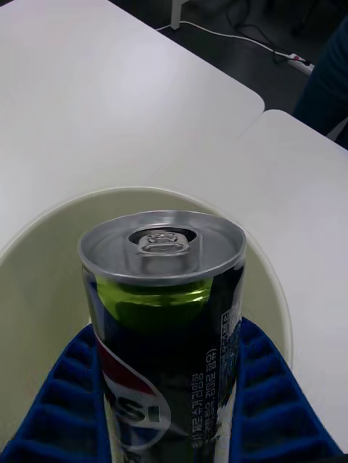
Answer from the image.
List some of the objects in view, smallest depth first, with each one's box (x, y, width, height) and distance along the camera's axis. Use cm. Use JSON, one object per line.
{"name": "beige round bin", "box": [0, 188, 292, 263], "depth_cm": 25.0}
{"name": "white power strip", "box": [288, 54, 27, 21], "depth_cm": 182.4}

